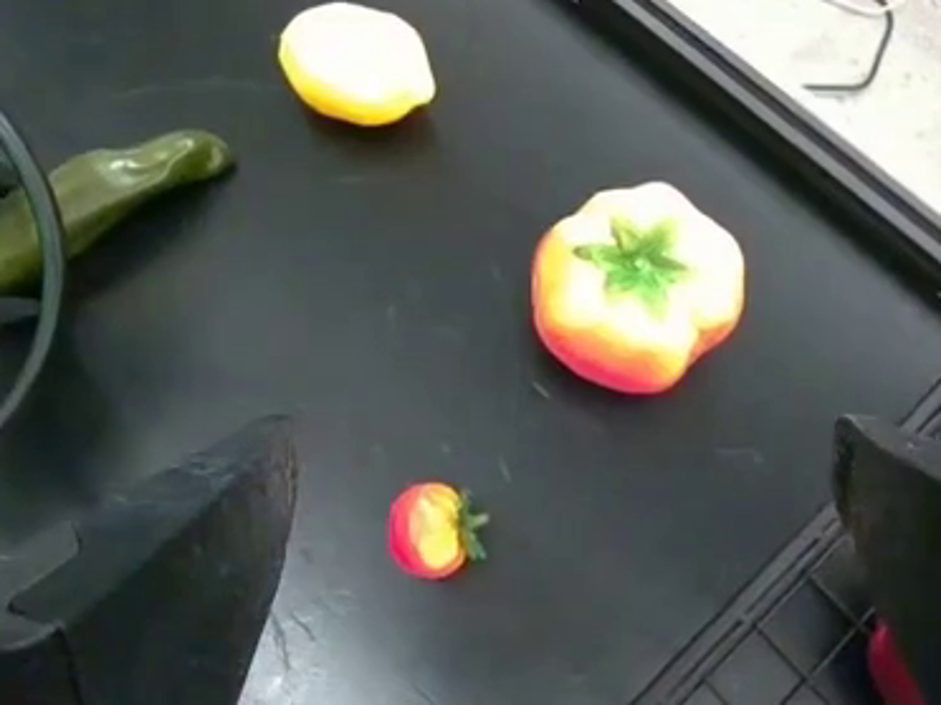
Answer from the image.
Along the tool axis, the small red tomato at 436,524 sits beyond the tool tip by 16 cm.
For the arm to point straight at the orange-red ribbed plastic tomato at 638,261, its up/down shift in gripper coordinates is 3 cm down.
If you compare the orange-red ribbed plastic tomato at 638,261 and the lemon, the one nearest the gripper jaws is the orange-red ribbed plastic tomato.
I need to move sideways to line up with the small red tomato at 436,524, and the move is 4 cm to the left.
